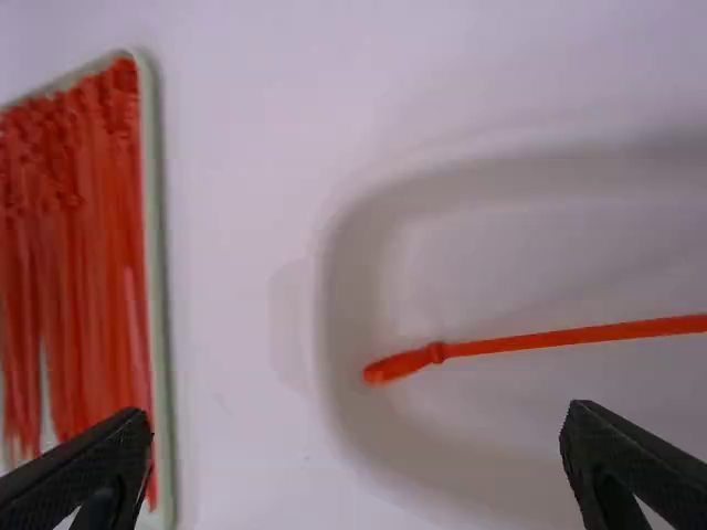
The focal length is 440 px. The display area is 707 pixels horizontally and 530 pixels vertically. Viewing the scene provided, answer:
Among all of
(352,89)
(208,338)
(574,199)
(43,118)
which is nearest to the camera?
(574,199)

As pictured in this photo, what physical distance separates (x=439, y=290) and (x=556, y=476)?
0.092m

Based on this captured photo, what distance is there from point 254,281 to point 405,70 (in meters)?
0.148

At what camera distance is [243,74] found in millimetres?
269

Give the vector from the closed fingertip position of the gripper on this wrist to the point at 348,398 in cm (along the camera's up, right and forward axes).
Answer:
(-2.4, -0.4, 10.5)

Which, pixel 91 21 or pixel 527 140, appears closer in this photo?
pixel 527 140

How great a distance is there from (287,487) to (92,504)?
19.9cm

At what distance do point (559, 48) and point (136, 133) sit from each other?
27.3 cm

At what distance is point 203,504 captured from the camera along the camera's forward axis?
299mm

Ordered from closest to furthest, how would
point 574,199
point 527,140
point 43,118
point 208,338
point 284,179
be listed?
point 527,140 < point 574,199 < point 284,179 < point 208,338 < point 43,118

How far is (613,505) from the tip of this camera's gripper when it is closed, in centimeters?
5.1

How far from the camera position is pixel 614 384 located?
0.555ft

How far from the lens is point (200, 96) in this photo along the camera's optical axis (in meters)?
0.289

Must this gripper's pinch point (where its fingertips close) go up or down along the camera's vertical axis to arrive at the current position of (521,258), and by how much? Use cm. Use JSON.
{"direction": "up", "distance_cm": 4.0}

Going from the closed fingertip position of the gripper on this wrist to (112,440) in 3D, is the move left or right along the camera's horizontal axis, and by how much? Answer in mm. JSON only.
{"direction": "left", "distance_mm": 46}

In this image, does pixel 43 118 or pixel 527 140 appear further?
pixel 43 118

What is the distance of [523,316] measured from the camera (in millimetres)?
186

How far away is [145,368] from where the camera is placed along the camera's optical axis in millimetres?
315

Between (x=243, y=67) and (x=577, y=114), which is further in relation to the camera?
(x=243, y=67)

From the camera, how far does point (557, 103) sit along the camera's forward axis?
180mm

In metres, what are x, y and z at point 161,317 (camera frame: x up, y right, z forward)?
(-0.034, -0.139, 0.311)

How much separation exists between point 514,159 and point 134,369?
30.0 centimetres

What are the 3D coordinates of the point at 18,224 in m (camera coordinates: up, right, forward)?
(0.044, -0.322, 0.410)

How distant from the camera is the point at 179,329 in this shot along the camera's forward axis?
306 mm

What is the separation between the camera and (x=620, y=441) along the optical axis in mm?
74

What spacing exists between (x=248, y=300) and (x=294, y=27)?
0.164 meters

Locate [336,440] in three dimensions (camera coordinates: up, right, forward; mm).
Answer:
(-75, -8, 191)
